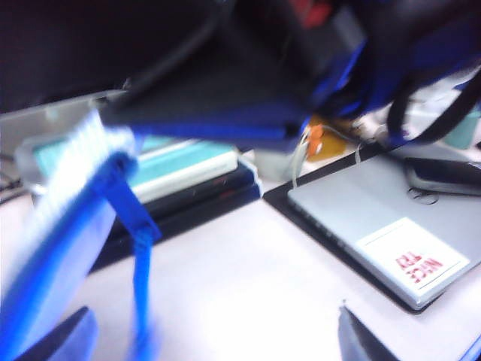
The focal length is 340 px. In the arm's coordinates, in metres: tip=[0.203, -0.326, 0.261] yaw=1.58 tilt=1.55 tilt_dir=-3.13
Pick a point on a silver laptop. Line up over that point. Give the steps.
Silver laptop: pixel (376, 218)
Where the gripper would land: below the image
Error right in the image ≈ 0.167 m
Error up in the image ≈ 0.307 m
Image right, in the arm's axes = (cos(yaw), sin(yaw)) = (cos(1.58), sin(1.58)) = (-0.009, 1.000)
Image up, in the arm's axes = (-sin(yaw), cos(yaw)) = (-1.000, -0.009)
Move = error right × image right + error up × image up = 0.167 × (-0.009, 1.000) + 0.307 × (-1.000, -0.009) = (-0.309, 0.164) m
Target = tip + move = (0.203, -0.326) + (-0.309, 0.164) = (-0.106, -0.162) m
Length of the move = √((-0.309)² + 0.164²) = 0.350 m
Lined up before moving (within 0.02 m)? 0.350 ≥ 0.02, so no
